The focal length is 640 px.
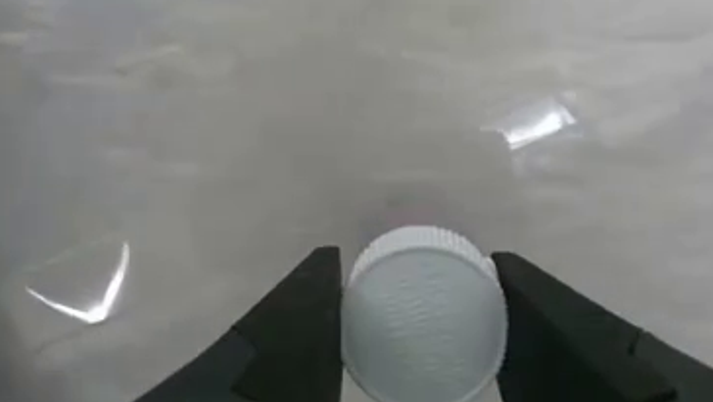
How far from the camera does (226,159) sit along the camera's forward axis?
0.17 m

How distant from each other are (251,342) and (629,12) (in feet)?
0.47

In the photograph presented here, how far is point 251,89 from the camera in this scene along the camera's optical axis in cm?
17.1

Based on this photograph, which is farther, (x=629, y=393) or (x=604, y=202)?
(x=604, y=202)

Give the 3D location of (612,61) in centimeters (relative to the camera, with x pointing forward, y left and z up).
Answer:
(16.9, -6.9, 3.8)

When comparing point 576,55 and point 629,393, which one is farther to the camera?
point 576,55

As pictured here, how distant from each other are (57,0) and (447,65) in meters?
0.11

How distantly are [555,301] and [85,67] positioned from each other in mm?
141

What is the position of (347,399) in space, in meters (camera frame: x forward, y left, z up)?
(0.188, 0.003, -0.057)

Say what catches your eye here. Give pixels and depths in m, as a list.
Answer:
- white-capped medicine bottle (424, 322): 0.107 m

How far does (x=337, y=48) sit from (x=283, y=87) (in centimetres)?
1.8

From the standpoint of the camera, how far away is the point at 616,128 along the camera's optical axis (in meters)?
0.17

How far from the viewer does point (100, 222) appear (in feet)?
0.59

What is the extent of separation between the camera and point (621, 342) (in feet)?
0.24

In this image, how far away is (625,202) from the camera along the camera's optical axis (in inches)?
6.94

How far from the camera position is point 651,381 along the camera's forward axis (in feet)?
0.21

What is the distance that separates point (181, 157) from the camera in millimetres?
175
